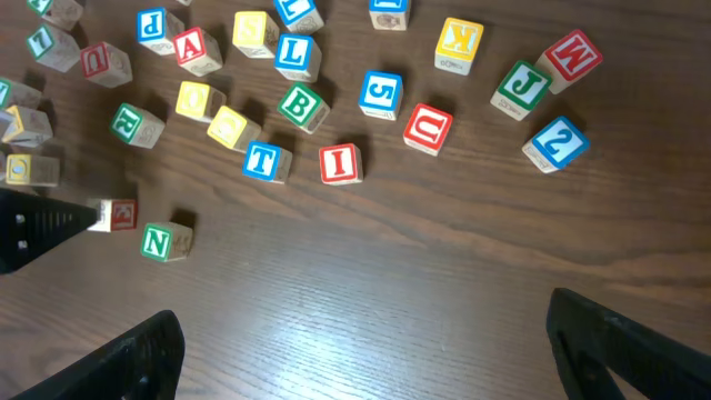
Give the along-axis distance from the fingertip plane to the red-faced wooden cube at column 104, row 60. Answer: Approx. 29.5 cm
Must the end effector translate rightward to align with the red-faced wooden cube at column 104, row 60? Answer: No
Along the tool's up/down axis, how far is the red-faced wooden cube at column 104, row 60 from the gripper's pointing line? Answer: 4.9 cm up
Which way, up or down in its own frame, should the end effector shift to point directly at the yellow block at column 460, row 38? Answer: Up
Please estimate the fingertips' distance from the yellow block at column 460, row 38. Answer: Approx. 25.7 cm
